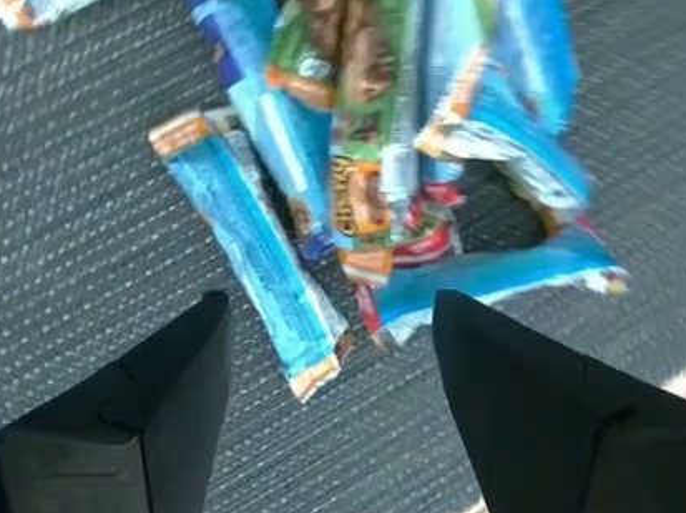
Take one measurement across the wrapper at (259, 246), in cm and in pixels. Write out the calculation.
Physical span ≈ 13.6 cm
Edge pixels: (185, 115), (334, 376)
Span in the image = √((334 − 185)² + (376 − 115)²) = 301 px
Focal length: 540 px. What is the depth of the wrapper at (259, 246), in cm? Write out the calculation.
Depth = focal length × physical span / span in the image = 540 × 13.6 / 301 = 24.4 cm
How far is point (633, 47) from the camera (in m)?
0.278
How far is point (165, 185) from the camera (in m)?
0.247
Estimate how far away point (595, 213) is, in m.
0.281
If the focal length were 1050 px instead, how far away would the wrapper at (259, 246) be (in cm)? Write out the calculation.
Depth = focal length × physical span / span in the image = 1050 × 13.6 / 301 = 47.4 cm
